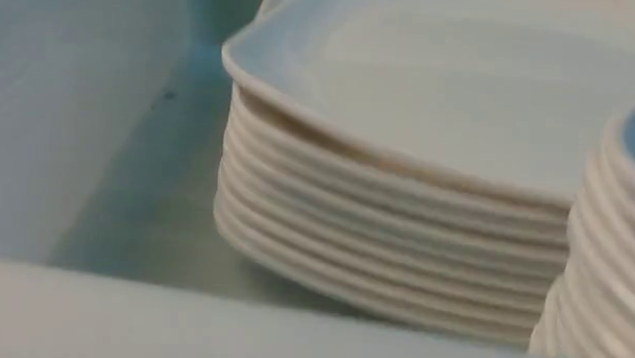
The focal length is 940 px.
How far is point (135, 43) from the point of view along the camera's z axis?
19.78 inches

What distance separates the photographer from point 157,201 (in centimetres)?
45.5

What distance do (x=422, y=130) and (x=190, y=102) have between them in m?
0.201

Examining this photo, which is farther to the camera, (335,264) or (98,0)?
(98,0)

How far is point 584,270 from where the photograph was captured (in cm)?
23.7

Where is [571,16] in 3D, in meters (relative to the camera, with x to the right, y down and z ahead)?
(0.138, -0.088, 0.508)

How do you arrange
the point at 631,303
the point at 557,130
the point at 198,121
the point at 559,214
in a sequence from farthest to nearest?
the point at 198,121
the point at 557,130
the point at 559,214
the point at 631,303

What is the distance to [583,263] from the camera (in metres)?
0.237

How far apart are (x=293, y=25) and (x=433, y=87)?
7.2 centimetres

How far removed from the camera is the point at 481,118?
41.1 cm

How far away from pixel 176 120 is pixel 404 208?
0.740ft

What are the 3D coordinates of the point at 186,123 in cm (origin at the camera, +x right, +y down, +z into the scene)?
(-7.2, -3.0, 52.9)

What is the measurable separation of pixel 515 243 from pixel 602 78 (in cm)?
16.1

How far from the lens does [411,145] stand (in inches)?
14.87

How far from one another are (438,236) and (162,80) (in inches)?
10.39

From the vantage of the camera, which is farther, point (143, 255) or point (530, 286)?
point (143, 255)

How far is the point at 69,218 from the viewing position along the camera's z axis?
16.74 inches

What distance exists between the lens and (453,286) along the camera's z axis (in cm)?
34.5

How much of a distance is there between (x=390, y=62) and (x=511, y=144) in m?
0.081

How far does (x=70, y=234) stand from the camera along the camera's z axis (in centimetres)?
42.2

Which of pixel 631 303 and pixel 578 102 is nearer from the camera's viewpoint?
pixel 631 303

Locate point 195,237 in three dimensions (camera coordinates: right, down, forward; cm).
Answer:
(-5.5, 2.7, 43.4)

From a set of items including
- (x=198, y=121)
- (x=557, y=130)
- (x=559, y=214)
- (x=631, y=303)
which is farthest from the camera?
(x=198, y=121)
